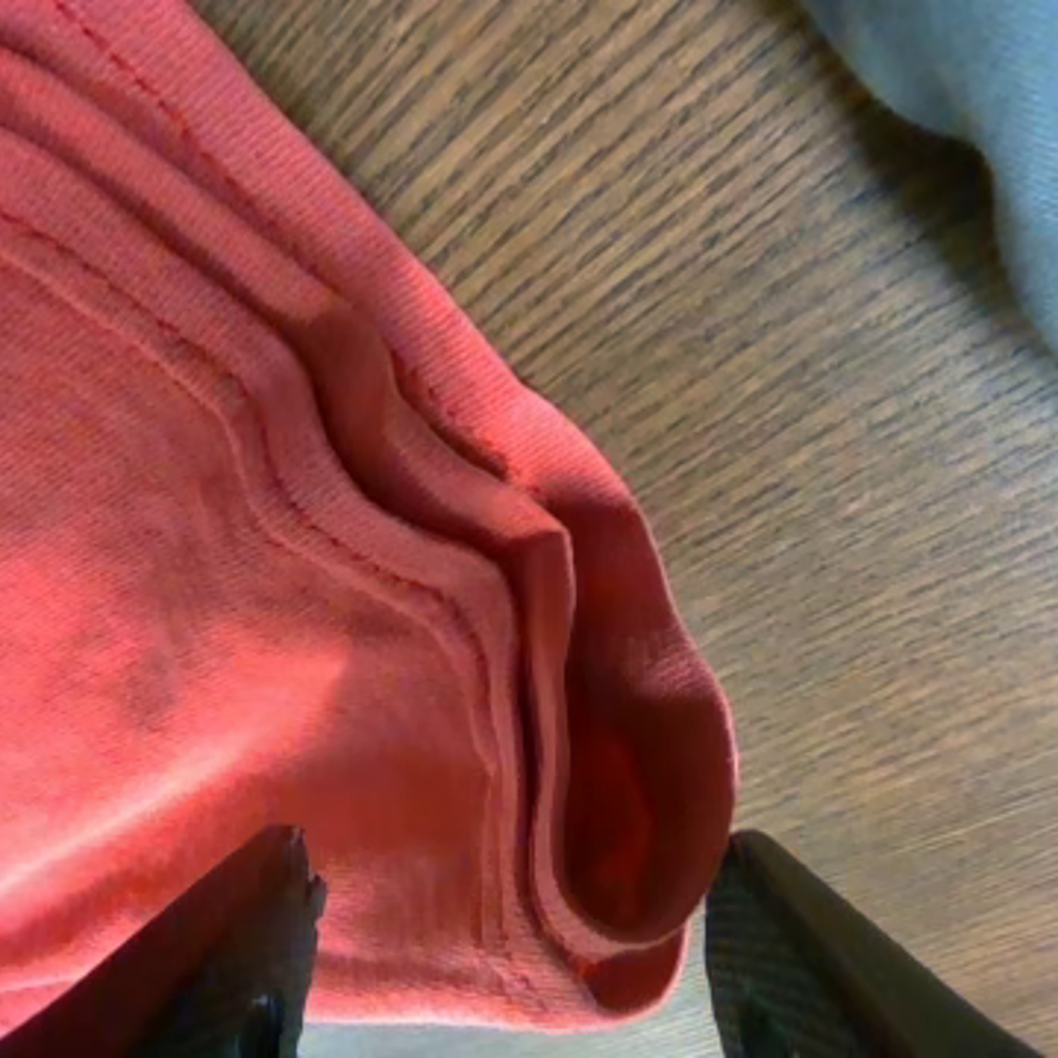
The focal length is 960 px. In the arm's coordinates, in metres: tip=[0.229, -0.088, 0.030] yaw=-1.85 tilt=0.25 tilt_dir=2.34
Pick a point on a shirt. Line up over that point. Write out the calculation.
Shirt: at (19, 504)
Going straight down, the gripper lands at: (539, 669)
Offset right in the image ≈ -0.068 m
Offset up in the image ≈ 0.014 m
Image right, in the arm's axes = (cos(yaw), sin(yaw)) = (cos(-1.85), sin(-1.85)) = (-0.276, -0.961)
Image up, in the arm's axes = (-sin(yaw), cos(yaw)) = (0.961, -0.276)
Move = offset right × image right + offset up × image up = -0.068 × (-0.276, -0.961) + 0.014 × (0.961, -0.276) = (0.032, 0.061) m
New position = tip + move = (0.229, -0.088) + (0.032, 0.061) = (0.261, -0.027) m
Distance to move = √(0.032² + 0.061²) = 0.069 m
Lined up before moving (within 0.02 m)? 0.069 ≥ 0.02, so no
